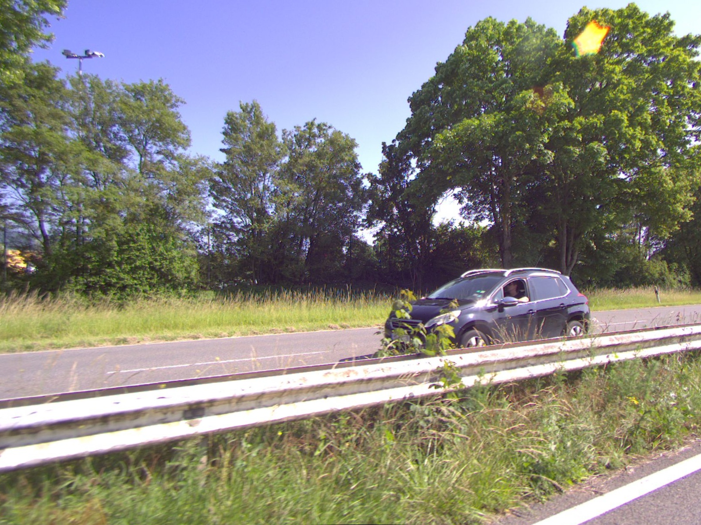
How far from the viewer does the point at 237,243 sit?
28.5 metres

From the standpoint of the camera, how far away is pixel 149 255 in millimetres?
22793

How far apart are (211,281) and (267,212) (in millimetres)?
5663

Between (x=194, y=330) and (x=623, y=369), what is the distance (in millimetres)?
11284

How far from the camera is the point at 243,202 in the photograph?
1084 inches

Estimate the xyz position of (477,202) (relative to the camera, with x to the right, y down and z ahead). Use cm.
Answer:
(986, -449, 3314)

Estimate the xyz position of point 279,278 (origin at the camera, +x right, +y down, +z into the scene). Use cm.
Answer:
(-477, 107, 2932)

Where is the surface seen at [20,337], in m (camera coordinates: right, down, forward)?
(-8.30, 1.80, 11.15)

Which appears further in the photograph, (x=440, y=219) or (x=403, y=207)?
(x=440, y=219)

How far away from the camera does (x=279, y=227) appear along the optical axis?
86.1 ft

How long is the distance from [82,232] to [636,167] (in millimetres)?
31788

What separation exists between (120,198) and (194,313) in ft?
33.8

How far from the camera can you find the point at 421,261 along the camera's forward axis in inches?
1355

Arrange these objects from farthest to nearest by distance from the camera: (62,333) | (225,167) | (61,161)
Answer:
(225,167) → (61,161) → (62,333)

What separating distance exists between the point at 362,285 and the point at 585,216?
15.4 metres

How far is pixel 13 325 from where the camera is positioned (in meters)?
11.4

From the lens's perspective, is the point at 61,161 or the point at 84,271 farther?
the point at 84,271

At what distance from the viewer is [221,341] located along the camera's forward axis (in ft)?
35.0

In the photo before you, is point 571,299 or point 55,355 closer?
point 571,299

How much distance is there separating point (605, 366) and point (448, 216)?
3482 centimetres

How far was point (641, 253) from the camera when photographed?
52.1 m

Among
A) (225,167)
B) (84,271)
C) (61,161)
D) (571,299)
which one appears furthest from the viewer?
(225,167)

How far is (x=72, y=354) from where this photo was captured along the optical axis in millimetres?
9188
